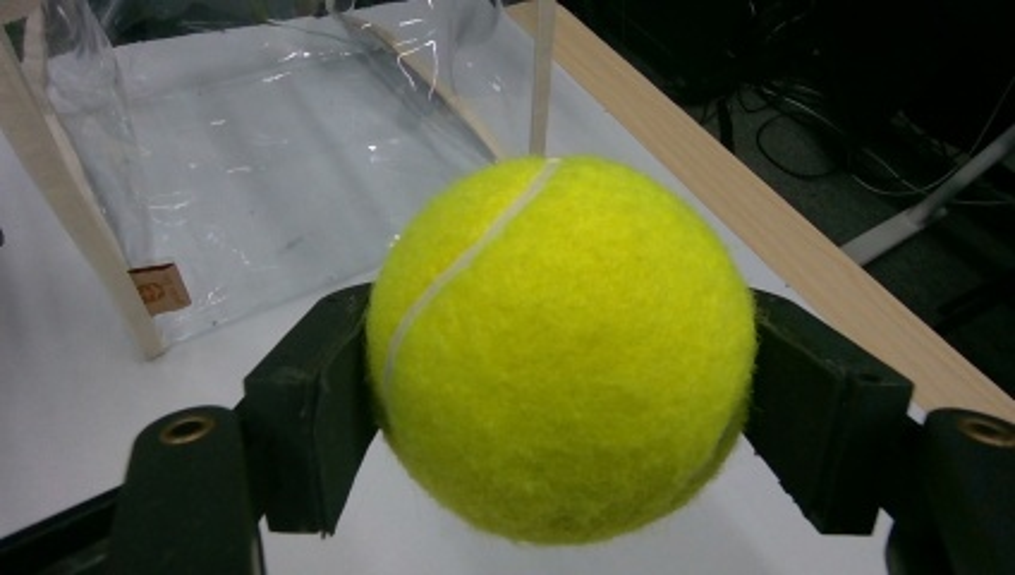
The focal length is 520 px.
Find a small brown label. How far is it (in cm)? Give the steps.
Pixel: (163, 293)
Edges: (142, 295), (181, 278)
Size in the image = √((181 - 142)² + (295 - 278)²) = 43 px
Actual size ≈ 1.8 cm
Distance from the camera = focal length · actual size / size in the image = 520 · 1.8 / 43 = 21.8 cm
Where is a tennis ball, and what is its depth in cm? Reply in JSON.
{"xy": [561, 315], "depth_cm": 6.7}
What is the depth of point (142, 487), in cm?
5.4
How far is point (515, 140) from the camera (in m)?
0.357
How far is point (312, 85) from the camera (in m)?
0.394
